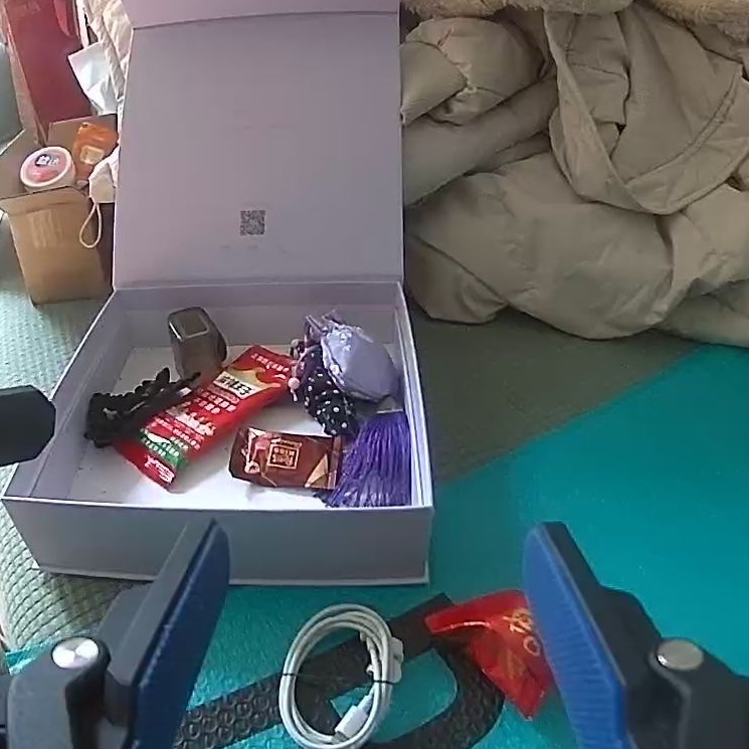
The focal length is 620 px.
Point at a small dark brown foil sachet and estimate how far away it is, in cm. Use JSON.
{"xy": [285, 459], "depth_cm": 36.8}
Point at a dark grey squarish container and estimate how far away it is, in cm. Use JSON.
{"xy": [194, 342], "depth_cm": 42.0}
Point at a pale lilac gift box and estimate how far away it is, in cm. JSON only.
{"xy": [313, 541], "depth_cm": 29.0}
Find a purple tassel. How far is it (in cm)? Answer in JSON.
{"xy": [375, 462], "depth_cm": 36.2}
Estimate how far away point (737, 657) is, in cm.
26.2
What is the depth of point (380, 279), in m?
0.458
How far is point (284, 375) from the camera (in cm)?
42.9
